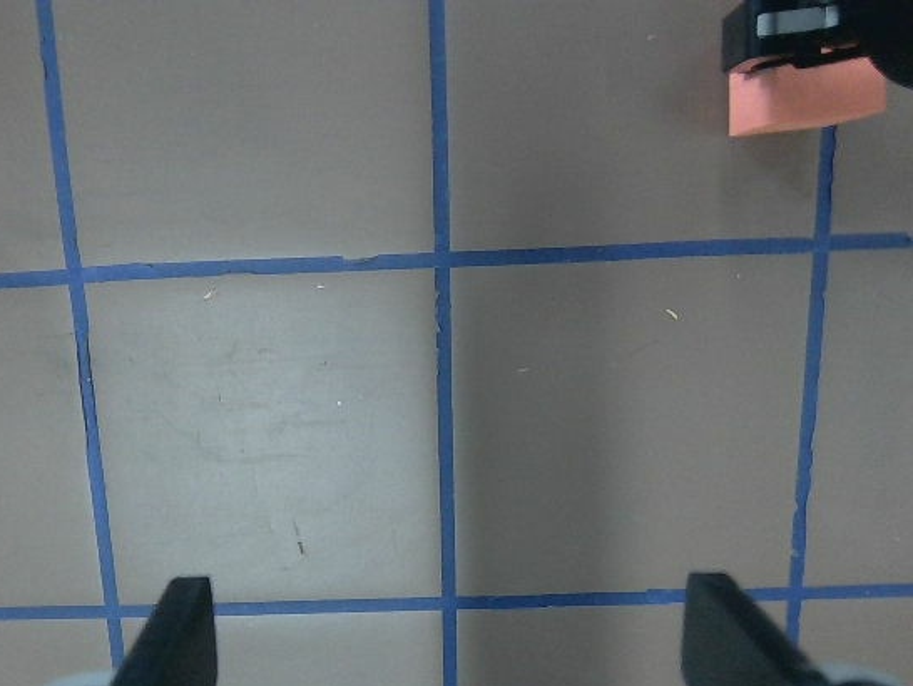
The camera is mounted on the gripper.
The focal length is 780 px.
Prompt: Tell me how to nudge the arm so it's aiming right at the orange block at <781, 99>. Reply in plain English.
Response: The end effector points straight at the orange block at <781, 99> after shifting 190 mm right and 142 mm up.

Prompt: would 700 mm of forward travel leave the gripper short of the orange block at <781, 99>
Response: Nope

